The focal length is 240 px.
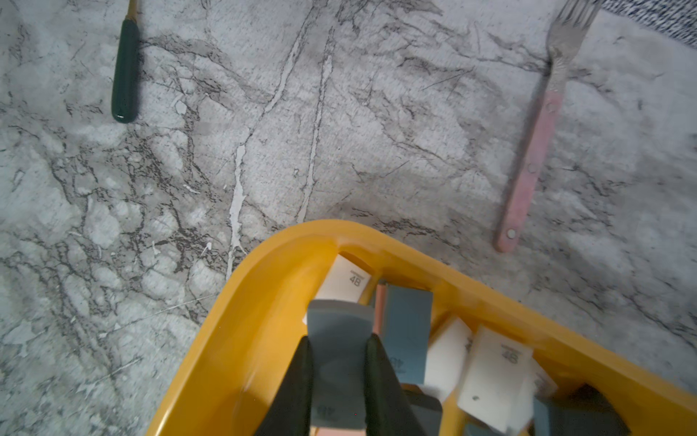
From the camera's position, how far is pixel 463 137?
0.186 m

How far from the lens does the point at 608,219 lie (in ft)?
0.560

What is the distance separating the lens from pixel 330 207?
0.178m

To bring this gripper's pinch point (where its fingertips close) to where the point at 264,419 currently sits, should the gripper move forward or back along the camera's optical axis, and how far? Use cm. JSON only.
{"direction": "back", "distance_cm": 3.5}

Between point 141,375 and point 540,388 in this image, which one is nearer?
point 540,388

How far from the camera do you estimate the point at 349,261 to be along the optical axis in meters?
0.155

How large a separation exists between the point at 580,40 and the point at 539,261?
0.576 ft

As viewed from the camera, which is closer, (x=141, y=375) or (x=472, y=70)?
(x=141, y=375)

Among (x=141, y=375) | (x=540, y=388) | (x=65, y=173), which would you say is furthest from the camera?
(x=65, y=173)

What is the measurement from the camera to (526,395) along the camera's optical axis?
13.5cm

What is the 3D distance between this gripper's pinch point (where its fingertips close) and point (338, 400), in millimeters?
15

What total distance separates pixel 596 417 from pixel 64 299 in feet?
1.058

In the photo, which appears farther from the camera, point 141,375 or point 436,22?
point 436,22

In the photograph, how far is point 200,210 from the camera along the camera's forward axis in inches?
7.06

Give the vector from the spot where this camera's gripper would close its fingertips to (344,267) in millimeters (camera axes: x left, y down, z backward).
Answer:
(-2, -19, -58)

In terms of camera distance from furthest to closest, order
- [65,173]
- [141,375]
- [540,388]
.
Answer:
[65,173]
[141,375]
[540,388]

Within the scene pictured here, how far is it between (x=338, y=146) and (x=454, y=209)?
0.095 metres

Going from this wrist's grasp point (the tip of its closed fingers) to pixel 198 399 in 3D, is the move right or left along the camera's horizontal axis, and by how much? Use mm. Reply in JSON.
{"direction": "left", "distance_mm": 66}

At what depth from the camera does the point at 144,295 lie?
16.9 centimetres

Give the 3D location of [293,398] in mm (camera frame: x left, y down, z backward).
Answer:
(12, 46, -65)

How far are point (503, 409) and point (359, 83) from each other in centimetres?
21.4

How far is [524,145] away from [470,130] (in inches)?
1.61

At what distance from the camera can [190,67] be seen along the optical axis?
0.666 feet

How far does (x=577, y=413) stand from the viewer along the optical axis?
4.70 inches

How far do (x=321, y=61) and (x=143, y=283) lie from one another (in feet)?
0.671

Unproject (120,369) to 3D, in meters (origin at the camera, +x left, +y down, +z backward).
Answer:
(0.144, 0.096, -0.160)

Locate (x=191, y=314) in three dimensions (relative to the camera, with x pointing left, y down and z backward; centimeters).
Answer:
(10.1, 6.5, -16.6)
